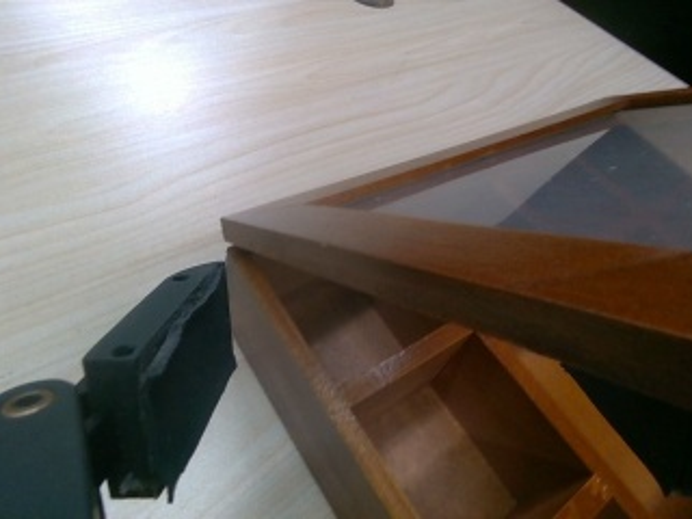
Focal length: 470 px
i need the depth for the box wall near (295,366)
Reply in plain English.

13.1 cm.

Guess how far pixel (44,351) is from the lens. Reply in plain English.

It's about 18.3 cm away.

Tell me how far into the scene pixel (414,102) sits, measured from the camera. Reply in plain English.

Looks like 34.4 cm.

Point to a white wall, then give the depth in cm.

This photo doesn't show any white wall.

